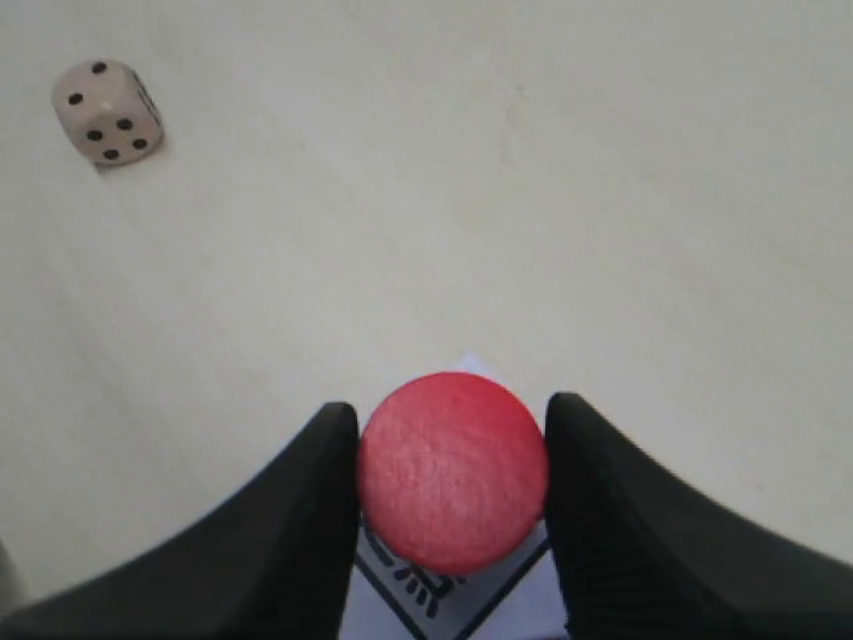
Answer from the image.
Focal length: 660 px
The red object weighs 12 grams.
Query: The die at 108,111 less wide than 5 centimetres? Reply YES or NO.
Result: YES
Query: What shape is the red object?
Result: Round
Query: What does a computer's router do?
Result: A router passes data between networks, such as a home network and the internet.
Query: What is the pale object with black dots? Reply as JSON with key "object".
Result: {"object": "die"}
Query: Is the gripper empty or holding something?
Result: The gripper is holding a red object.
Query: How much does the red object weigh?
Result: The red object weighs 12 grams.
